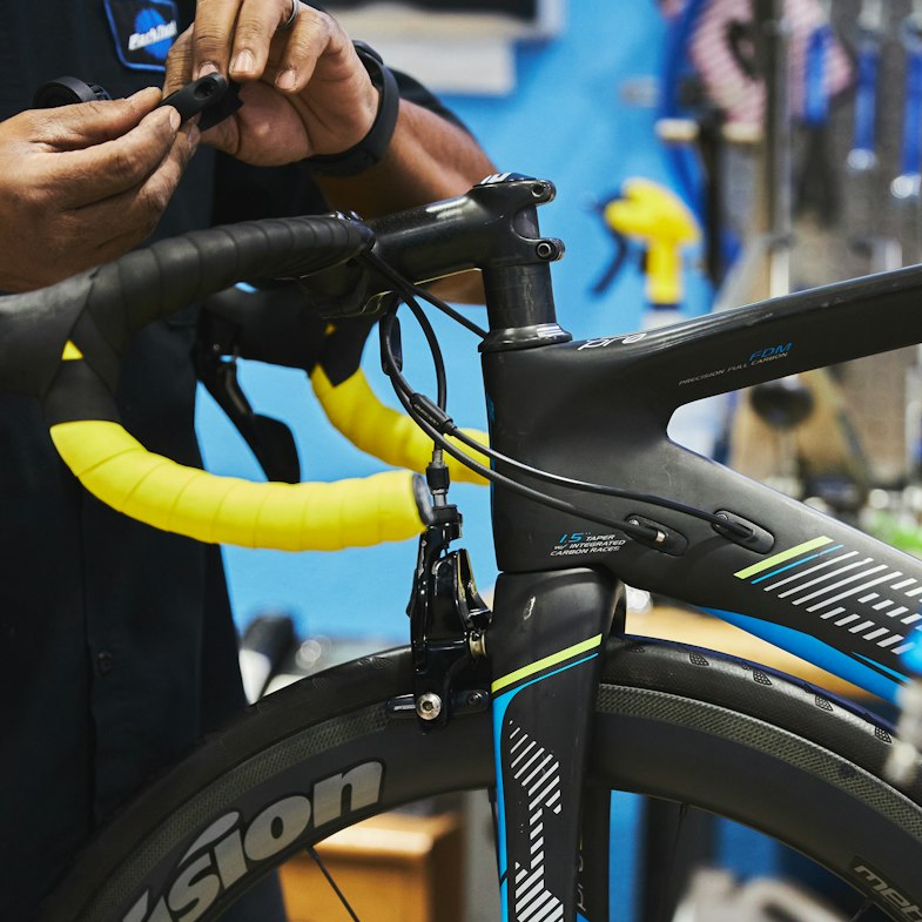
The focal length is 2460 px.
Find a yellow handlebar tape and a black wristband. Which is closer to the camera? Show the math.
Yellow handlebar tape: at (261, 499), depth: about 116.6 cm
Black wristband: at (377, 128), depth: about 131.2 cm
Compare the depths: 116.6 < 131.2
Answer: yellow handlebar tape
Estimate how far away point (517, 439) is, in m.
1.212
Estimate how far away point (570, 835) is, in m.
1.199
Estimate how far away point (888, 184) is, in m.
2.608
